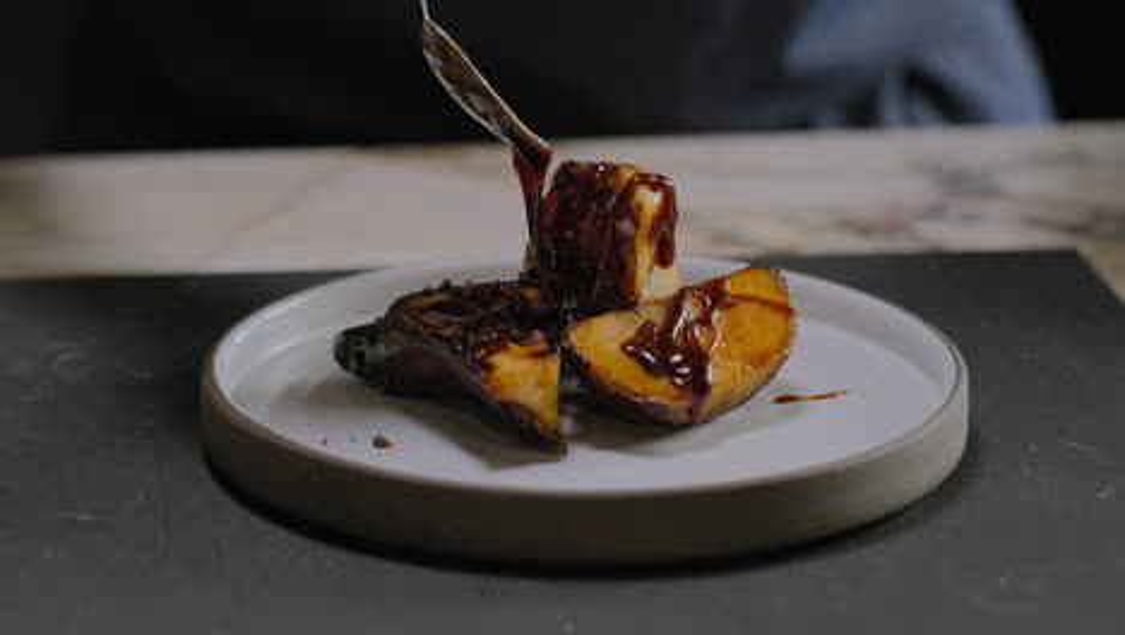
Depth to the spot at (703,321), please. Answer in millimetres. 687 millimetres
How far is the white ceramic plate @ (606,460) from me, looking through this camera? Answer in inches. 25.6 inches
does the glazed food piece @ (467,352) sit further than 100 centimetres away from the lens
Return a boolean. false
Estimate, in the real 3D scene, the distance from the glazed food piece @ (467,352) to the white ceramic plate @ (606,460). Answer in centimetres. 5.2 centimetres
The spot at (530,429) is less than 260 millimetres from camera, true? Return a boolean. false
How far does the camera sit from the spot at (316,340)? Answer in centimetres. 76.7 centimetres
